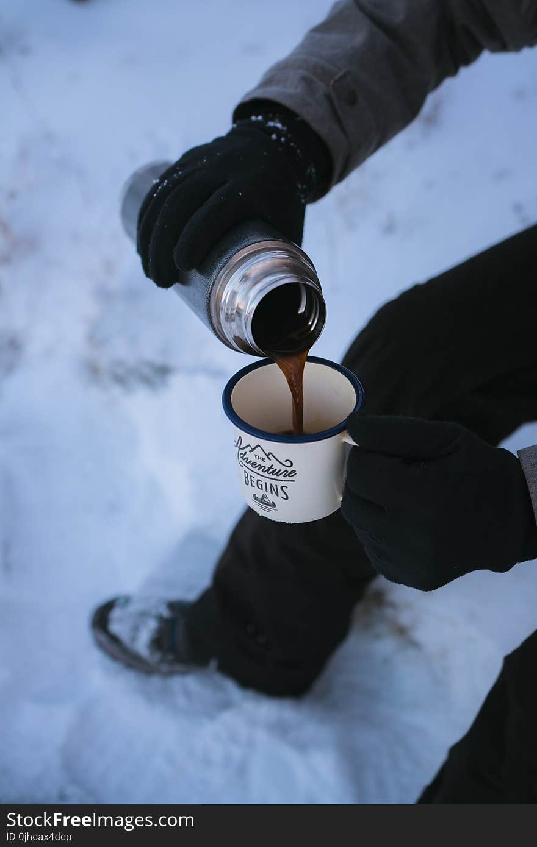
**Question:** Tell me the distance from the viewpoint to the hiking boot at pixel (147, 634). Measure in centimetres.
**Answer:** It's about 87.0cm away.

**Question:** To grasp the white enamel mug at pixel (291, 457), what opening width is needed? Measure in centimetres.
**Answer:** 7.1cm

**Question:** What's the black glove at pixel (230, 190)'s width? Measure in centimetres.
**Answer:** 9.2cm, roughly.

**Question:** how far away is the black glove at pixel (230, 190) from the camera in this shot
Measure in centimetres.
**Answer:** It's about 60.5cm away.

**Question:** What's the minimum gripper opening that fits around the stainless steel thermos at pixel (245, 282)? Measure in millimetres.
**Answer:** Somewhere near 72mm.

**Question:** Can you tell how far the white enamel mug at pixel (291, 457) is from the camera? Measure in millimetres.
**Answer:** Depth: 530mm.

